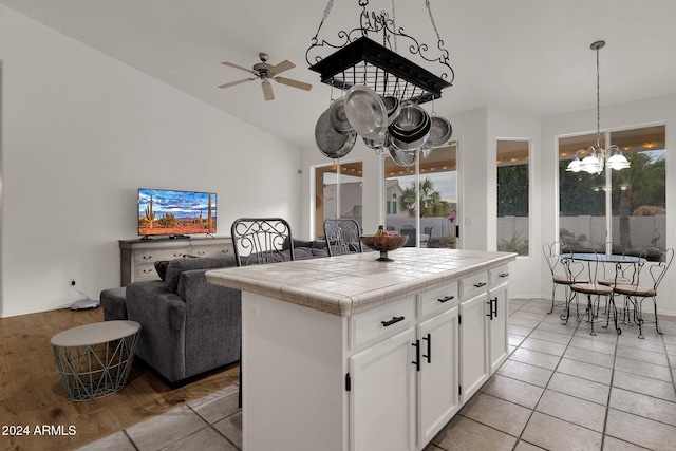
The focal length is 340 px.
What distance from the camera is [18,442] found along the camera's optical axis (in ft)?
6.06

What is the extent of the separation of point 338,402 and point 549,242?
498cm

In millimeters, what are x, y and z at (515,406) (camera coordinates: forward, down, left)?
(2203, 1160, -1143)

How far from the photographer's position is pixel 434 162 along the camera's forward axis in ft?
18.9

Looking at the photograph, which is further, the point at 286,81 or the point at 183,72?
the point at 183,72

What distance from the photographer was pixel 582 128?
4.82 metres

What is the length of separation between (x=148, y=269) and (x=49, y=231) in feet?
4.27

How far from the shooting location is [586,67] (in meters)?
3.78

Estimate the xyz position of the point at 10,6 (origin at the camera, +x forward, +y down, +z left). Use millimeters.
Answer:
(4234, -2700, 4050)

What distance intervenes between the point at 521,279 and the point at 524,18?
3.51 m

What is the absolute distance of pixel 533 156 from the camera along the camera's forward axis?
512 cm

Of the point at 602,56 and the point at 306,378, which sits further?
the point at 602,56

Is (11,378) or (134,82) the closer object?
(11,378)

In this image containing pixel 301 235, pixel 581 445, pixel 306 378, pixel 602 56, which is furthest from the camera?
pixel 301 235

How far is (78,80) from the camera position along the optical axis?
15.8 ft

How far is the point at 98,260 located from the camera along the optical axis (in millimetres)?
5023

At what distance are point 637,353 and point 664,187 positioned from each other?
2475 millimetres

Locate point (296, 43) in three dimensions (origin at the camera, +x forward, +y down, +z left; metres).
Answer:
(4.06, -2.15, 0.49)

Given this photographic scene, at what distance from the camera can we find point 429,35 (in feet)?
11.6

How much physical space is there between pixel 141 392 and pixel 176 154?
4415mm

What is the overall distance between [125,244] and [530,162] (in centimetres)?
611

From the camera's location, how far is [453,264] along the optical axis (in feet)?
6.84

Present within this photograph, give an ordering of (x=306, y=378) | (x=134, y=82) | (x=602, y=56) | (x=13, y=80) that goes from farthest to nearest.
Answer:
1. (x=134, y=82)
2. (x=13, y=80)
3. (x=602, y=56)
4. (x=306, y=378)
